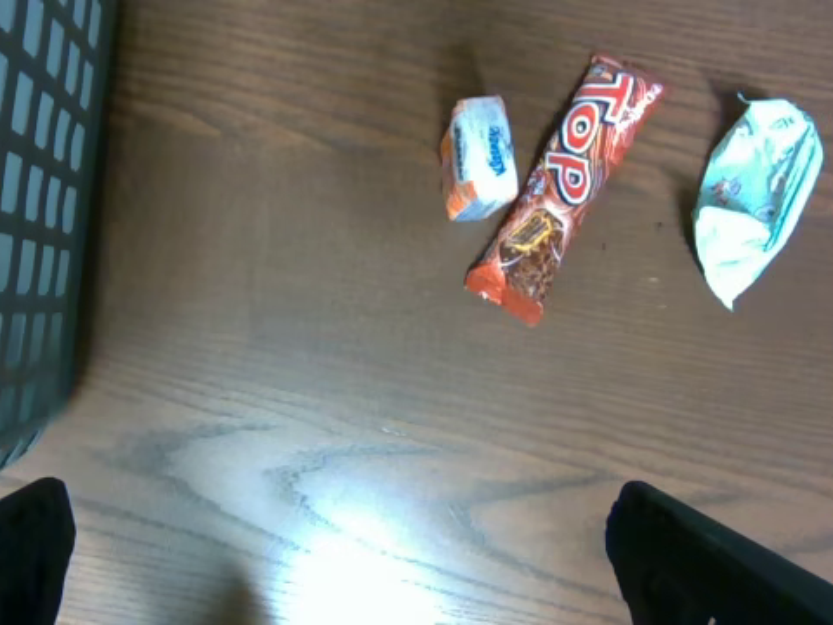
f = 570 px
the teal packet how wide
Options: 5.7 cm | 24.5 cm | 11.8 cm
5.7 cm
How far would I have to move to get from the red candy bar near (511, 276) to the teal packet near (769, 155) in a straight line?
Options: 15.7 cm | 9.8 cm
15.7 cm
